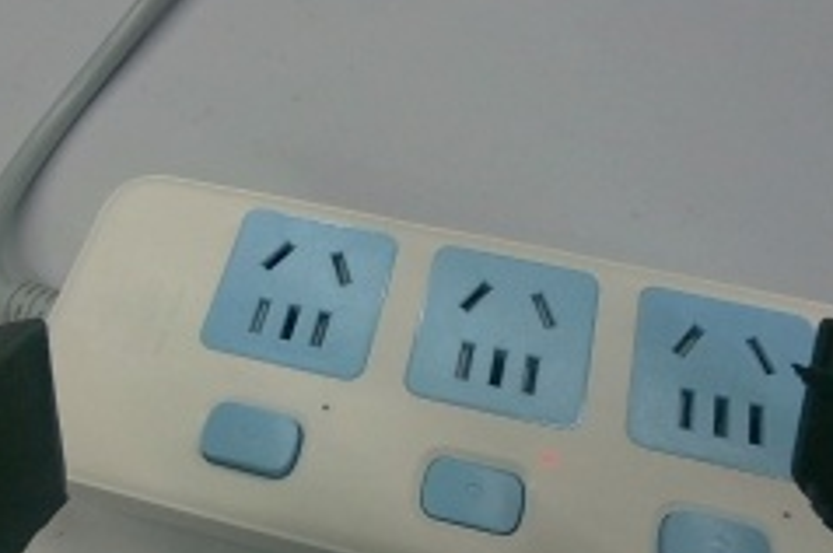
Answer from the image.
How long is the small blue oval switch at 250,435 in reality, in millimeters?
18
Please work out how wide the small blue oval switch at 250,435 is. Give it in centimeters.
1.2
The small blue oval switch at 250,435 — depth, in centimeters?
14.2
